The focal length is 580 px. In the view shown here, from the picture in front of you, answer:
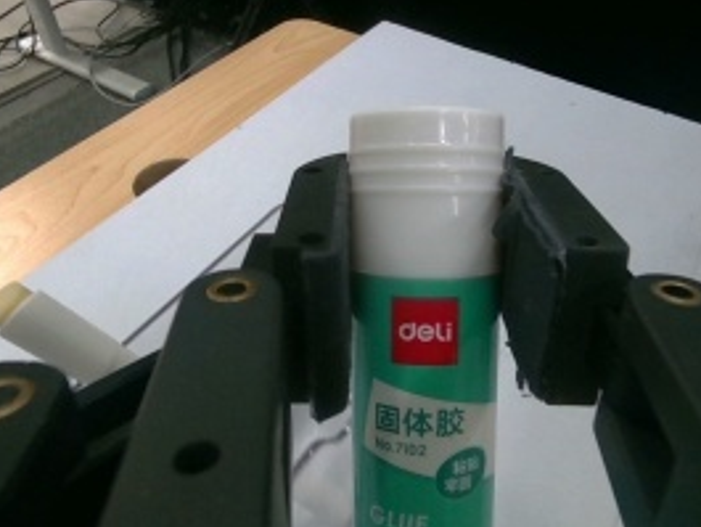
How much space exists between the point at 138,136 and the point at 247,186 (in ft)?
0.399

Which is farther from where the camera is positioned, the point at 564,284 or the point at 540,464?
the point at 540,464

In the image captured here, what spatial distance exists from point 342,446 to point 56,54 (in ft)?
5.918

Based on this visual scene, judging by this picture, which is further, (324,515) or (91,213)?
(91,213)

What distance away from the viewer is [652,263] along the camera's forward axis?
1.035 feet

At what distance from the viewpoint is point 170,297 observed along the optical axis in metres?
0.296

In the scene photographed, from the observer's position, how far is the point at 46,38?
1.668 meters

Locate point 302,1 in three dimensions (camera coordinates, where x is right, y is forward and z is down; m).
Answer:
(-0.111, 1.363, -0.621)

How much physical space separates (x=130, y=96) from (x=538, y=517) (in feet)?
5.343

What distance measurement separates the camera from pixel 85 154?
409mm

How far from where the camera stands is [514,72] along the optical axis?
459 millimetres

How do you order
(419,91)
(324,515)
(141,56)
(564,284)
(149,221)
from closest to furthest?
(564,284)
(324,515)
(149,221)
(419,91)
(141,56)

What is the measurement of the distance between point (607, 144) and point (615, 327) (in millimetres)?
368

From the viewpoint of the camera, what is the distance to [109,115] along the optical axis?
61.78 inches

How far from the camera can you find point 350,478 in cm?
23.0

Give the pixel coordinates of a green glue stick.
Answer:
[424,327]

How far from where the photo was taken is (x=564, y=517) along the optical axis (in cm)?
22.1

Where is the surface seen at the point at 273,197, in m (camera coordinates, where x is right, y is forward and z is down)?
(-0.046, 0.350, -0.040)
